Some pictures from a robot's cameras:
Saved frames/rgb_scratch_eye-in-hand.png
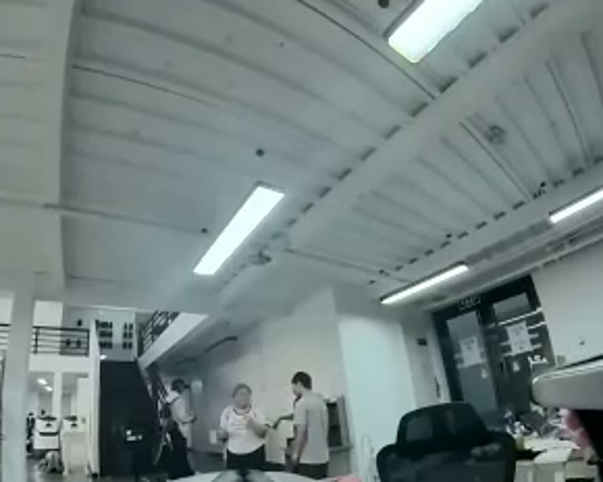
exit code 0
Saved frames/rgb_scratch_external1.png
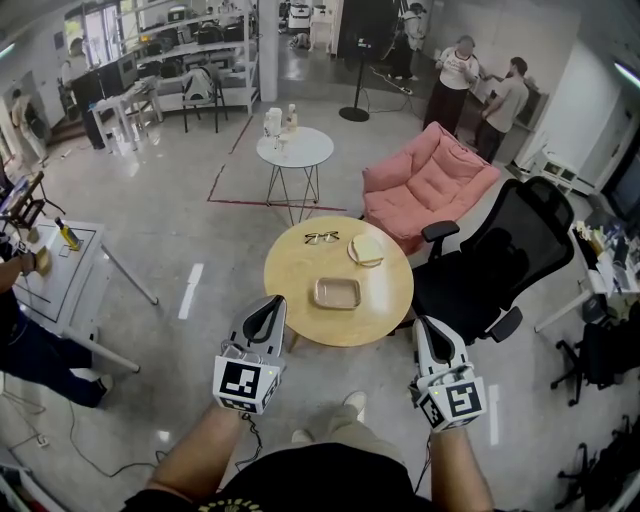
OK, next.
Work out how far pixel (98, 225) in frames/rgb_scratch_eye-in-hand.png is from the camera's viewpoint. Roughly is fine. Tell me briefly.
2.4m from the camera.

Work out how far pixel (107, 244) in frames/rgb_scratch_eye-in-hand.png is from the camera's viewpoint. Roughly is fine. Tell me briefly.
Approximately 2.7m.

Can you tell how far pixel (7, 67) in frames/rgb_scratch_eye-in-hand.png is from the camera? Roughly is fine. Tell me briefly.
About 1.2m.

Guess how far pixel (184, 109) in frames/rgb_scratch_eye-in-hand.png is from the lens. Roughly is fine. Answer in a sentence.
That's 1.8m.

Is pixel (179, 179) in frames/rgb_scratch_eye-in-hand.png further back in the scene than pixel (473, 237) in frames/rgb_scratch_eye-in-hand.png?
Nope

